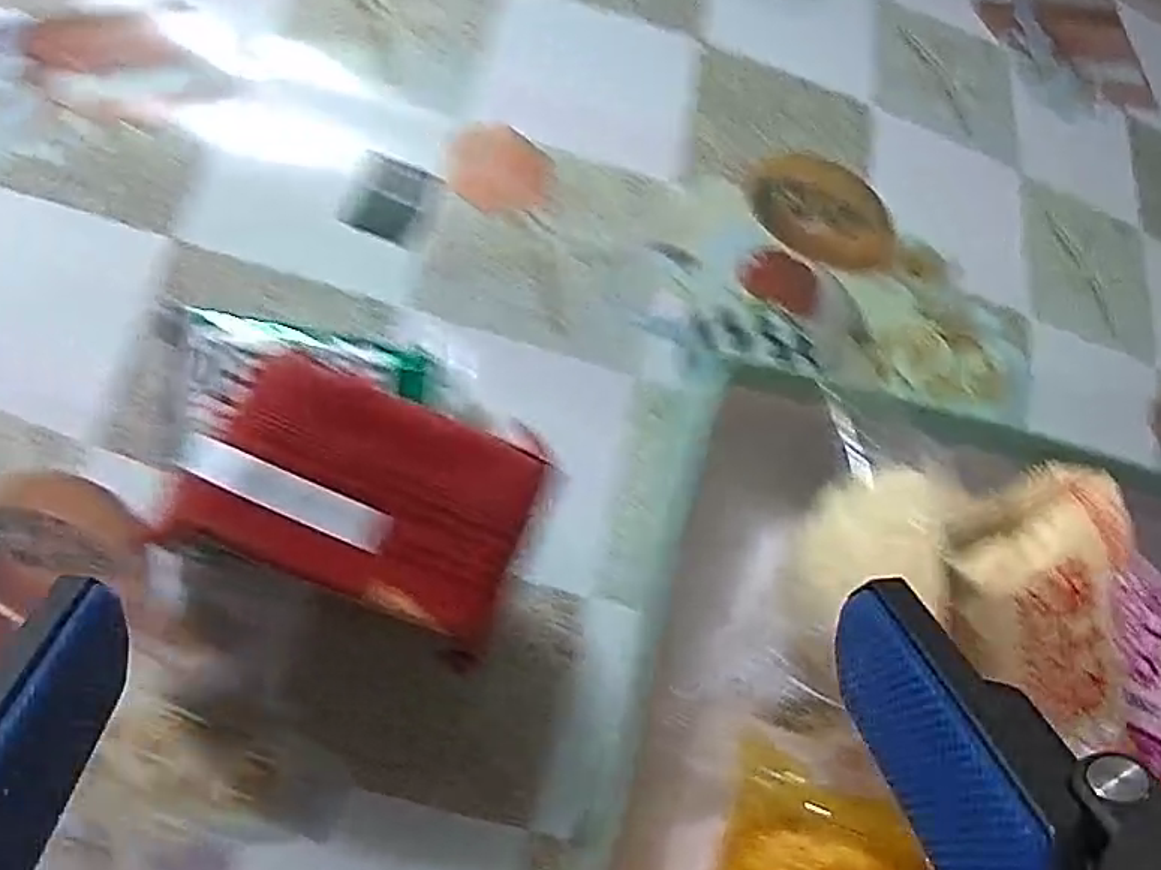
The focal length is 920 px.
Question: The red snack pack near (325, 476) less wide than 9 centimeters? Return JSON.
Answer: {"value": true}

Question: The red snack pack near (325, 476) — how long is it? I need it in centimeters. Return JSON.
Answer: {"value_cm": 6.7}

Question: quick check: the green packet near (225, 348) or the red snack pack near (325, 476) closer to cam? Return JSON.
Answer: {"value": "red snack pack"}

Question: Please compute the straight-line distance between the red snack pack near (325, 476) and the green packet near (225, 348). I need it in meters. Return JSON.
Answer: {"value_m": 0.051}

